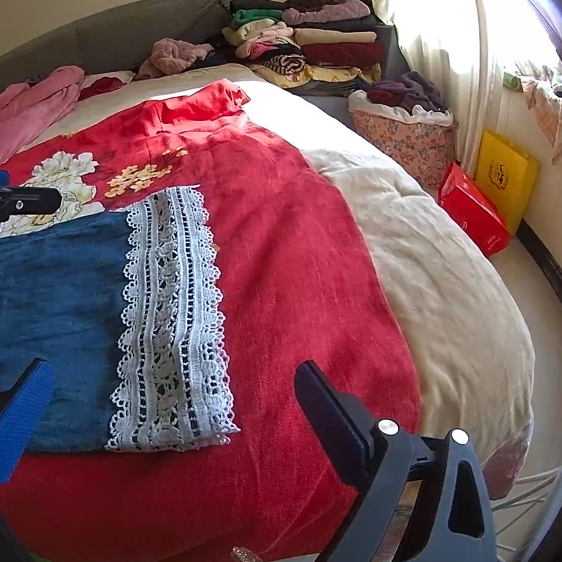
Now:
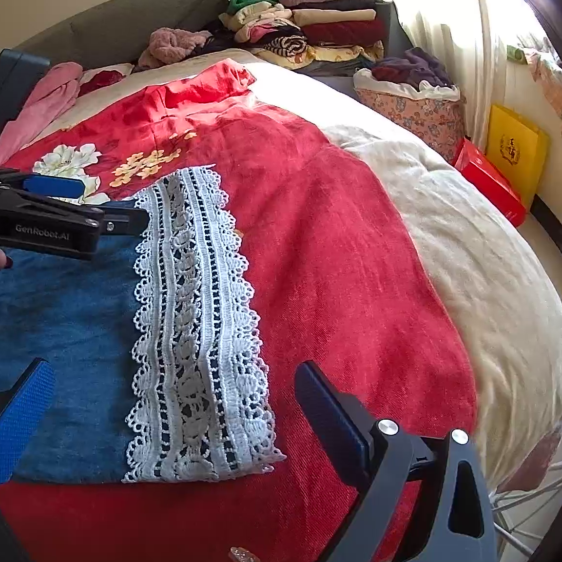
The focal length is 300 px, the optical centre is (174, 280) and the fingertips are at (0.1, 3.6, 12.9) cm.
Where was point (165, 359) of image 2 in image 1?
[145, 348]
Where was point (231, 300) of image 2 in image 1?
[203, 303]
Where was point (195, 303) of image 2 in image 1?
[173, 304]
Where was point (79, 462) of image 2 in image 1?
[69, 433]
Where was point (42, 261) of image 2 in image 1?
[39, 261]
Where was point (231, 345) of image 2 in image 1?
[199, 337]
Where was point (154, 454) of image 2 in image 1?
[133, 424]
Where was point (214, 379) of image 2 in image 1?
[183, 363]
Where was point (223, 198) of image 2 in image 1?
[205, 215]
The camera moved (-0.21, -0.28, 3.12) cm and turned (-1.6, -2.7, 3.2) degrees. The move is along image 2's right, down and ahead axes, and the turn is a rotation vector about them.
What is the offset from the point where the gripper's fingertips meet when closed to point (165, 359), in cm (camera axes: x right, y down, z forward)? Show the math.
Match in image 1: (145, 348)
Lens distortion: small
With the camera's turn undone = (145, 348) rotated by (1.6, 2.7, -3.2) degrees = (163, 340)
Disparity in y = 340 - 359 = -19 px
Pixels from centre = 340 - 280 = 60 px
Depth = (focal length · move down - pixels from centre · move ahead) / disparity = (300 · (-0.28) - 60 · 3.12) / (-19) = (-84 - 187.2) / (-19) = -271.2 / (-19) = 14.3 cm
Right of the camera = (x - centre x) · depth / focal length = (165 - 174) · 14.3 / 300 = -0.4 cm
Down from the camera = (y - centre y) · depth / focal length = (359 - 280) · 14.3 / 300 = 3.8 cm
Offset = (right, down, depth) - fingertips = (-0.4, 3.8, 14.3) - (0.1, 3.6, 12.9) = (-0.5, 0.2, 1.4) cm
Between the fingers? maybe
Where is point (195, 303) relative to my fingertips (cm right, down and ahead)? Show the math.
Match in image 1: (173, 304)
Lens distortion: small
With the camera's turn undone = (173, 304) rotated by (1.6, 2.7, -3.2) degrees = (188, 295)
Disparity in y = 295 - 303 = -8 px, too small to triangulate
Depth by eye ≈ 14.7 cm
Right of the camera = (x - centre x) · depth / focal length = (195 - 174) · 14.7 / 300 = 1.0 cm
Down from the camera = (y - centre y) · depth / focal length = (303 - 280) · 14.7 / 300 = 1.1 cm
Offset = (right, down, depth) - fingertips = (1.0, 1.1, 14.7) - (0.1, 3.6, 12.9) = (0.9, -2.5, 1.8) cm
Between the fingers? no
